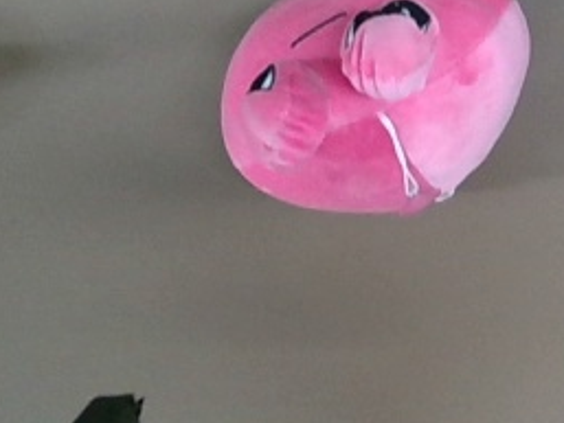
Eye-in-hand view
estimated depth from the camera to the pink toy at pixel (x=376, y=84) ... 0.381 meters.
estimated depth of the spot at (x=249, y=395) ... 0.682 meters.
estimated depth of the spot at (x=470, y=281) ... 0.605 meters.
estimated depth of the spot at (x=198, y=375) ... 0.686 meters.
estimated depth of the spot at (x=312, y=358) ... 0.658 meters.
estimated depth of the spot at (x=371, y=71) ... 0.379 meters.
